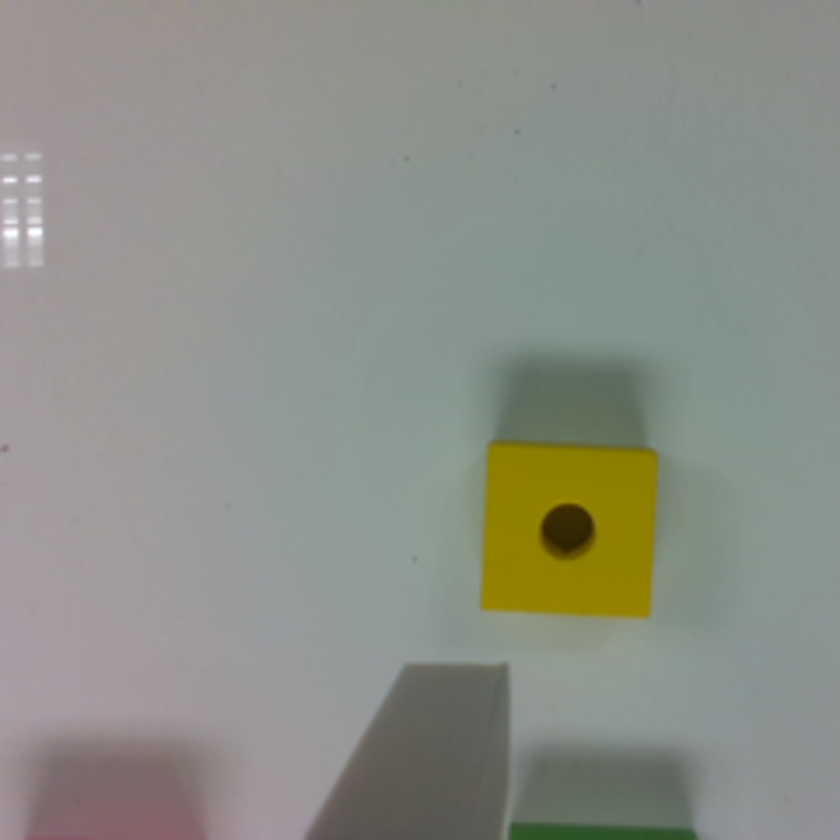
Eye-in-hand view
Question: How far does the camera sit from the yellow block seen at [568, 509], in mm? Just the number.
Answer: 326

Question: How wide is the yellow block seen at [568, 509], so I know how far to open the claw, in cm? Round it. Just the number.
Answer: 5

